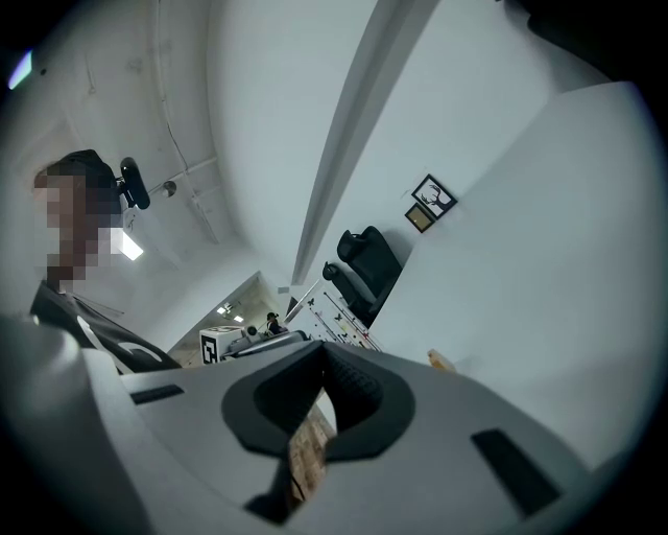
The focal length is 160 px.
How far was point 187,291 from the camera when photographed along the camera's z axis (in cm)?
204.2

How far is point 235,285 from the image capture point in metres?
2.35

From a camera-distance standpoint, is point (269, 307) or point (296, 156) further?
point (269, 307)

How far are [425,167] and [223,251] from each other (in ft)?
10.06

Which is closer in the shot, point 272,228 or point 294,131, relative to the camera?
point 294,131

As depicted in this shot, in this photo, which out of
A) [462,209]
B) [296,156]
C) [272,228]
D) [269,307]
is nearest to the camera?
[462,209]

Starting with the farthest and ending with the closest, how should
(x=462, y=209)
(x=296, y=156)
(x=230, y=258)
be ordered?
(x=230, y=258), (x=296, y=156), (x=462, y=209)

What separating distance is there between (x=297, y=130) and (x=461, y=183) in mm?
888

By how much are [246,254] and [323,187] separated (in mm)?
2210

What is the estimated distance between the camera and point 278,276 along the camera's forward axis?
263.9 centimetres

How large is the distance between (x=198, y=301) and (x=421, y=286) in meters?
2.91

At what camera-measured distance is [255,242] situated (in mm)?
2364

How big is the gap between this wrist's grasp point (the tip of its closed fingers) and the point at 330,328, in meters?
0.08

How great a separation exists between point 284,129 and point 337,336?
111.7cm

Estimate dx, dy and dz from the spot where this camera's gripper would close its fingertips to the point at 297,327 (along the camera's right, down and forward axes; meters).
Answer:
(-0.039, 0.030, 0.099)

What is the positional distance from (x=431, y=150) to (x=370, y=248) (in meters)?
0.65

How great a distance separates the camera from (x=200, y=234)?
7.400 feet

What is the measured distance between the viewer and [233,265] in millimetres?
2481

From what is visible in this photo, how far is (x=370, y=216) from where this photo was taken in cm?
100.4

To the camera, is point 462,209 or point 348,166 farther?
point 348,166

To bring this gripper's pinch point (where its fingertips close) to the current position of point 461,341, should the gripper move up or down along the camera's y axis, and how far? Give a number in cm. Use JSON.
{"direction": "down", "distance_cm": 5.9}

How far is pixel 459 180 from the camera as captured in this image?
54.7cm

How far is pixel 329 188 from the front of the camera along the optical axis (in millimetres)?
1032

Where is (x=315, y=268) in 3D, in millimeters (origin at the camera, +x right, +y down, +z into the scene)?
(-194, 13, 1941)

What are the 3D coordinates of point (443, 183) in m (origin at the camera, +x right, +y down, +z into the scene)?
(0.531, -0.398, 0.609)

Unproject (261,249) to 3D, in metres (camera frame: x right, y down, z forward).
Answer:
(-1.106, -0.281, 2.375)

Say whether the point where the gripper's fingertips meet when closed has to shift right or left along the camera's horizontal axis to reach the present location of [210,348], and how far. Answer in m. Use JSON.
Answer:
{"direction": "left", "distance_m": 0.185}
